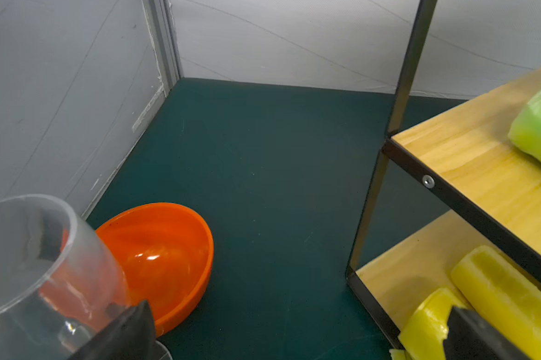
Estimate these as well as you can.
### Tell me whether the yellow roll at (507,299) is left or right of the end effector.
Right.

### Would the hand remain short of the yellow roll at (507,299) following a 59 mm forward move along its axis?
Yep.

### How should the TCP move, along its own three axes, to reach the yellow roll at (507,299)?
Right: 159 mm, then down: 116 mm, then forward: 102 mm.

